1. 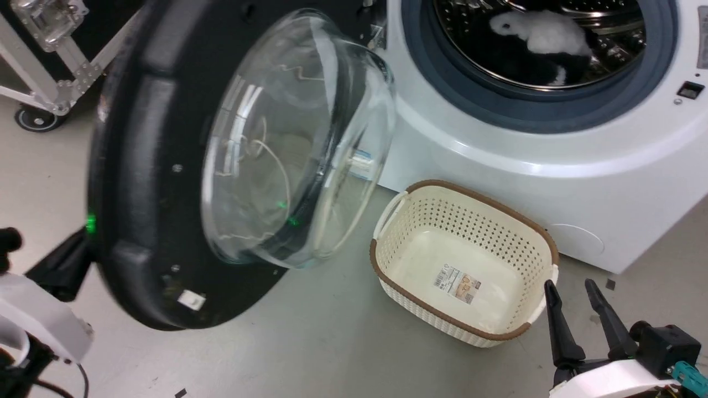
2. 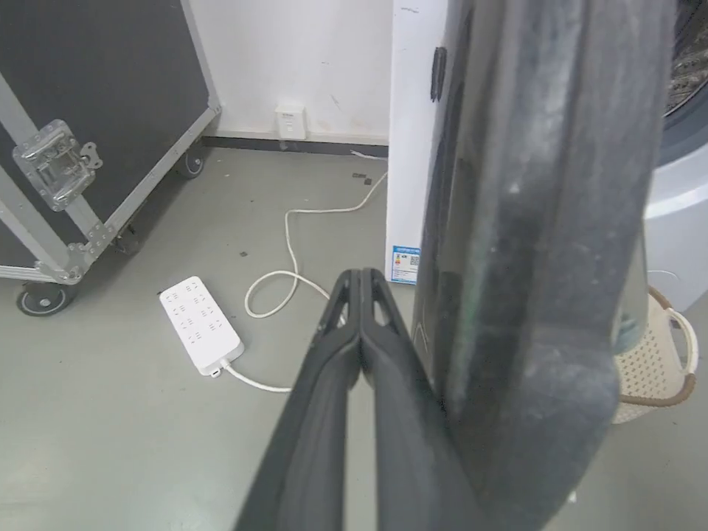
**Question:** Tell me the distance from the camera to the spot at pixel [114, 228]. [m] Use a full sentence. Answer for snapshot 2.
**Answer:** In camera coordinates, the spot at pixel [114, 228] has a depth of 0.785 metres.

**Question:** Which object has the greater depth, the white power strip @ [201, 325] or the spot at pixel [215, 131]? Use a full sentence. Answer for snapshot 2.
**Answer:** For the white power strip @ [201, 325] versus the spot at pixel [215, 131], the deeper object is the spot at pixel [215, 131].

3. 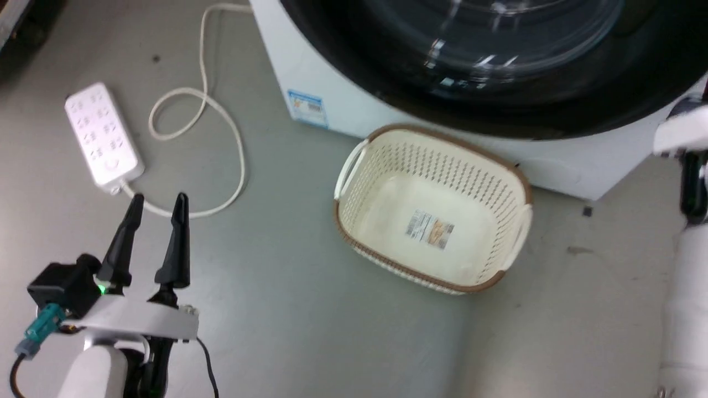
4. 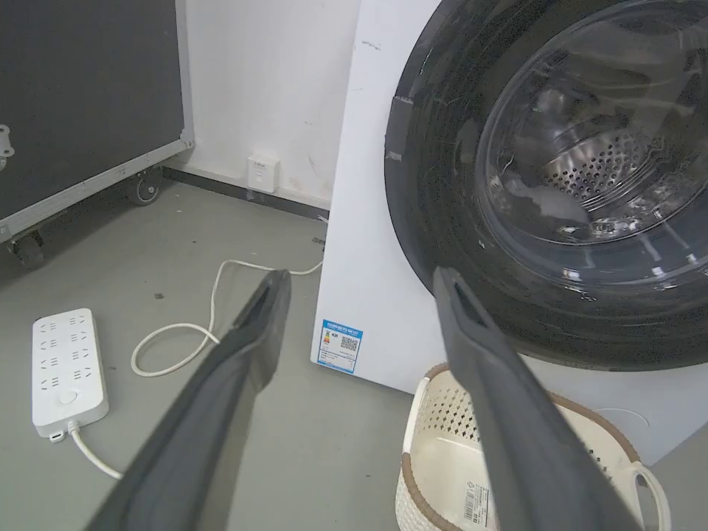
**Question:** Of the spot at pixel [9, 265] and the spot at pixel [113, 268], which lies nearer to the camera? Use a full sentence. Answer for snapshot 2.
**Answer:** Measured from the camera, the closer of the spot at pixel [9, 265] and the spot at pixel [113, 268] is the spot at pixel [9, 265].

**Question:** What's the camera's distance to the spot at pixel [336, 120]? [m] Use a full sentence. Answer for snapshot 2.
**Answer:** The camera is separated from the spot at pixel [336, 120] by 1.133 metres.

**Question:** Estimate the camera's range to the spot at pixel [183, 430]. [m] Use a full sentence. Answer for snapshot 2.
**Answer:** Judging by eye, the spot at pixel [183, 430] is 0.643 metres from the camera.

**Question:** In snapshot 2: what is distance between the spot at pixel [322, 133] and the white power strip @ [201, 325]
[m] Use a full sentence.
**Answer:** The direct distance between the spot at pixel [322, 133] and the white power strip @ [201, 325] works out to 0.730 metres.

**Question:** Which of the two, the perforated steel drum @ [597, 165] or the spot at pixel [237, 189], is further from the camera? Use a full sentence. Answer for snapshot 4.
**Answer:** Of the perforated steel drum @ [597, 165] and the spot at pixel [237, 189], the one sitting further away is the spot at pixel [237, 189].

